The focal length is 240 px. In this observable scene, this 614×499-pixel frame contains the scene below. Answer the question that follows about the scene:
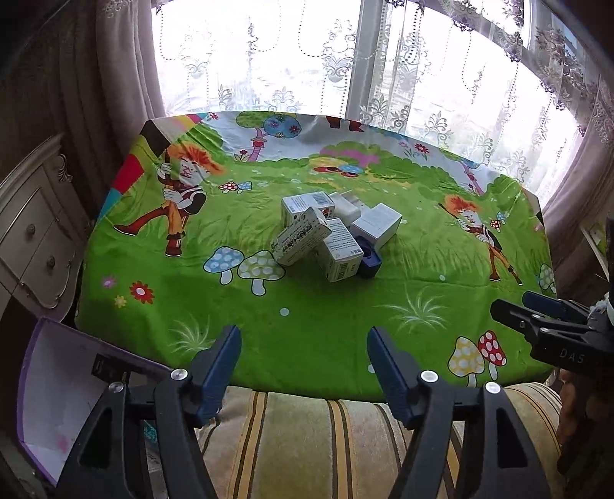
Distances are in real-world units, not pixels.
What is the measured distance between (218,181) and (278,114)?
299 millimetres

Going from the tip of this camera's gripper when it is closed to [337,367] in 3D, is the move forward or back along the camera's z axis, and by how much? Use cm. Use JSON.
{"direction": "forward", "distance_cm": 8.9}

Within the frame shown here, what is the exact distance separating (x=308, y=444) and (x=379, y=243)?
256 millimetres

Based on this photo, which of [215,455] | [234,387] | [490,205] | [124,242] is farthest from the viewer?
[490,205]

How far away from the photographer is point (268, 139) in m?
0.529

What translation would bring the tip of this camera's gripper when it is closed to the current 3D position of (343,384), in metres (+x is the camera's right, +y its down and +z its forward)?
(0.040, 0.082, 0.078)

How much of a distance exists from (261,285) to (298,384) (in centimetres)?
12.0

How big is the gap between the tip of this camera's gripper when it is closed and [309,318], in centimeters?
12.4

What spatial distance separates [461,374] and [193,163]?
547 mm

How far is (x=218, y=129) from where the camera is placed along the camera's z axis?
0.495 m

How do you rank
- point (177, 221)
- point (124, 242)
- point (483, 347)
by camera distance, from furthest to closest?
point (177, 221) > point (124, 242) > point (483, 347)

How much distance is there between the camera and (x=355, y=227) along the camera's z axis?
0.305 meters

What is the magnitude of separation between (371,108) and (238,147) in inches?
15.30

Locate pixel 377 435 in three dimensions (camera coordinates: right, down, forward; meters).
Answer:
(0.057, 0.130, 0.140)

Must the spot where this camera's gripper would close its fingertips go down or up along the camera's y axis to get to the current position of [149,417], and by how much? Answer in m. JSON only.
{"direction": "down", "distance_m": 0.019}

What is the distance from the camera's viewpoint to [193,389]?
6.6cm

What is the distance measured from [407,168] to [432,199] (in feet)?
0.388

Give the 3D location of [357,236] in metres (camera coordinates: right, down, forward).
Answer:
(0.073, -0.038, 0.305)

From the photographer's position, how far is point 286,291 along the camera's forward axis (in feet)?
0.888

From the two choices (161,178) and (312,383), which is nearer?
(312,383)

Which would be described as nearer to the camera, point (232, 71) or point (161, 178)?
point (161, 178)

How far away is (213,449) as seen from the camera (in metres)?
0.128

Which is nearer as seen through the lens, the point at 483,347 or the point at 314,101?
the point at 483,347

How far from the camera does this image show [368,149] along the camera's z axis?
1.766 ft

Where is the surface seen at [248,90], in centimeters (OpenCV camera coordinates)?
(-15.5, -50.1, 53.1)

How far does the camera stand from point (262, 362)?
0.711ft

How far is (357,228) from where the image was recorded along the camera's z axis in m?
0.302
